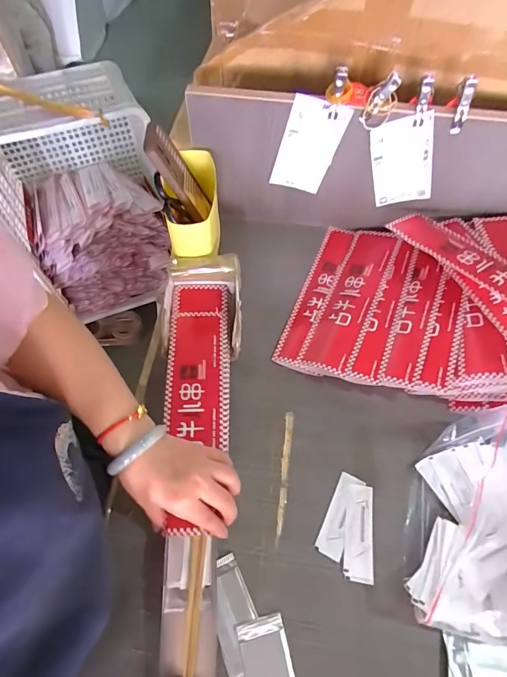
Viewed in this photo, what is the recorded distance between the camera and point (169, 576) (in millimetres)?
376

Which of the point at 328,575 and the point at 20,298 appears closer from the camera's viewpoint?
the point at 20,298

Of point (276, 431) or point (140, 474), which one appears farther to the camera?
point (276, 431)

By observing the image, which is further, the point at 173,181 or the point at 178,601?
the point at 173,181

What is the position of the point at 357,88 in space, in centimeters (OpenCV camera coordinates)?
(12.8, -31.1, 46.4)

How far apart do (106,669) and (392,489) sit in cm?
35.5

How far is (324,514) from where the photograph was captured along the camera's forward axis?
42.6 centimetres

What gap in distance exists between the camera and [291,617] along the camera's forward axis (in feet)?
1.246

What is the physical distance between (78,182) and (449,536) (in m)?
1.270

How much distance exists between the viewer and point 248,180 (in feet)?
1.966

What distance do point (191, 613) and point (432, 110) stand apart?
628 millimetres

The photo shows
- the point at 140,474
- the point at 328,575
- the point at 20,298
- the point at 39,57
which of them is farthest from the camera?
the point at 39,57

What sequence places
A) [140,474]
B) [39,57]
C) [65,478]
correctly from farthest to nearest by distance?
1. [39,57]
2. [140,474]
3. [65,478]

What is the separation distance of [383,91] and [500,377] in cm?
36.7

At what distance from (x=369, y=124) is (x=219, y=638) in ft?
2.045

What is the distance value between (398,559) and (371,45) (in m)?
0.629

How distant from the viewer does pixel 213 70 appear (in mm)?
531

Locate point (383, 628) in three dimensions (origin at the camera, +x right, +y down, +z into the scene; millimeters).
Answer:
(133, 297, 376)

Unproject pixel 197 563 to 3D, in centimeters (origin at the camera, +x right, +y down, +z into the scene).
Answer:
(-6.0, 23.9, 38.2)

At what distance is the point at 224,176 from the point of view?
60.0 cm

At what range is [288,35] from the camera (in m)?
0.490

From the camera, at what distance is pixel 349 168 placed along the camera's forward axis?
543mm

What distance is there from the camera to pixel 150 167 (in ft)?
4.030
